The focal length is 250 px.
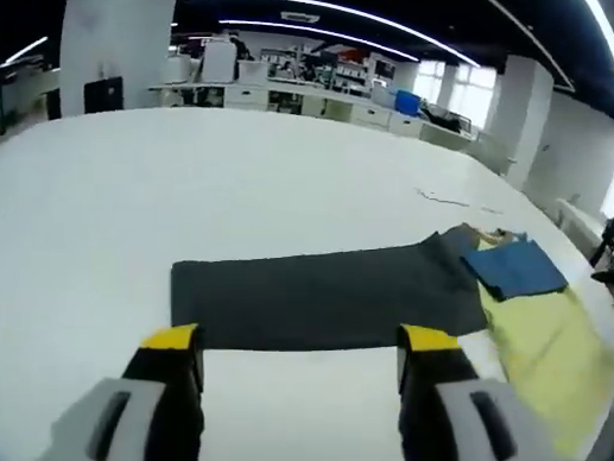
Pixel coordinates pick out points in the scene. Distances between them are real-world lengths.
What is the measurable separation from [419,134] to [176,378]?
2.72 meters

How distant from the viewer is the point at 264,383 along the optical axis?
15.4 centimetres

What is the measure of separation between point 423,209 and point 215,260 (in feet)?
1.20

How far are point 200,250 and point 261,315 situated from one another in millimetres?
107

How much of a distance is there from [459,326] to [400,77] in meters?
7.47

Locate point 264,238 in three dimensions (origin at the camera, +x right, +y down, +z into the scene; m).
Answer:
(-0.051, 0.009, 0.293)

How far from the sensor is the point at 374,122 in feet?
7.11

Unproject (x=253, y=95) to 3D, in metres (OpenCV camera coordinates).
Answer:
(-0.451, -1.156, 1.886)

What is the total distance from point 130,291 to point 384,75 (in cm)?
542.8

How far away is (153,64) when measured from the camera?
1830 millimetres

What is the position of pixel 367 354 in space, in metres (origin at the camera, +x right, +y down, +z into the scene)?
(0.052, 0.104, 0.188)

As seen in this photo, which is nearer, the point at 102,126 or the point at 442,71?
the point at 102,126

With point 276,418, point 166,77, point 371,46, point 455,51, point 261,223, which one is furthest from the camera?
point 371,46

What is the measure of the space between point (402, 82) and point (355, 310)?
7403 millimetres

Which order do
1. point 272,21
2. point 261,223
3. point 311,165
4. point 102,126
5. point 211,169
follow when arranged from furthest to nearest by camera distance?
point 272,21 > point 102,126 > point 311,165 > point 211,169 > point 261,223

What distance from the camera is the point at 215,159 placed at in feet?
1.54

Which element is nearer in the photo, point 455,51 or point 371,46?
point 455,51

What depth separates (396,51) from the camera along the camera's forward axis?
489.5cm

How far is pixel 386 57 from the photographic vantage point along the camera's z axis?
5151 mm

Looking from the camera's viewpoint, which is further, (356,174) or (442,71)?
(442,71)

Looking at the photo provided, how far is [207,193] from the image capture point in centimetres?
35.8

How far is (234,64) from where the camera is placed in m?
1.74

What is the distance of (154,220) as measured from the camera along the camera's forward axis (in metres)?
0.28
